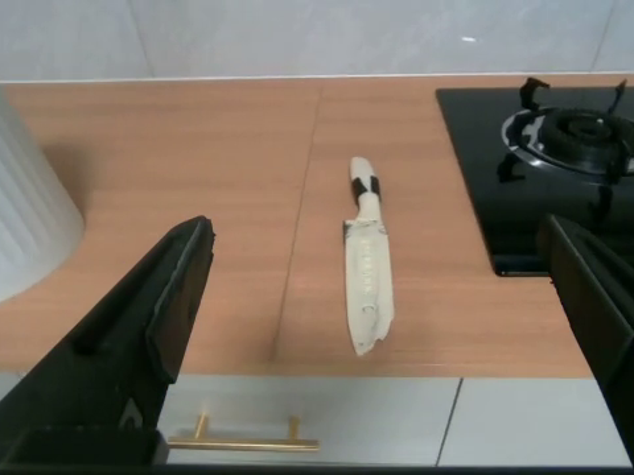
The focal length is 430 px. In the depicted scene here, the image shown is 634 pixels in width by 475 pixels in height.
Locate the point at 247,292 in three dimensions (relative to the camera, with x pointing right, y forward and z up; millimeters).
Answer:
(-62, 395, -49)

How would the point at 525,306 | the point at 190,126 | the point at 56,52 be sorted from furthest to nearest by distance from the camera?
the point at 56,52
the point at 190,126
the point at 525,306

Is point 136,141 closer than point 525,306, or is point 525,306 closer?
point 525,306

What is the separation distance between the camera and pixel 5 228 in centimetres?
38.4

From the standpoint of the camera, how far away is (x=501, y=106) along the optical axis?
625mm

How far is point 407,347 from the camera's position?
344 mm

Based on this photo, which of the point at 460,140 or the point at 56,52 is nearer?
the point at 460,140

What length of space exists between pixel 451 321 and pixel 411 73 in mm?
591

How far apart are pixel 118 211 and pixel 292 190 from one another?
194mm

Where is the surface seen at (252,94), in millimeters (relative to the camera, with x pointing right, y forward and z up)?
(-103, 709, 234)

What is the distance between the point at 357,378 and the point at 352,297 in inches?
2.74

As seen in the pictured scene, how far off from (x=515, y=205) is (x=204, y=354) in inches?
13.72

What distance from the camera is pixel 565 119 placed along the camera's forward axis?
56.2cm

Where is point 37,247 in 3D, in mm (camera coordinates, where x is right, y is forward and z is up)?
(-256, 412, -9)

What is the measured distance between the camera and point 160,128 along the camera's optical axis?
2.068 feet

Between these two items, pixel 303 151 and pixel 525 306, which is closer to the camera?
pixel 525 306

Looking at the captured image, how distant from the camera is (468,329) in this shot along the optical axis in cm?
35.1

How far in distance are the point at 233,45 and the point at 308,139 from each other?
325mm

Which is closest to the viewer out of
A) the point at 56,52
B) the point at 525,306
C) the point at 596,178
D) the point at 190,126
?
the point at 525,306

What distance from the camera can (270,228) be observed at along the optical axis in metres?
0.458

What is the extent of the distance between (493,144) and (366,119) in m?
0.185

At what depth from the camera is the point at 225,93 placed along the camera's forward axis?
2.338 ft

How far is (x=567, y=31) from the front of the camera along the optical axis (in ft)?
2.408
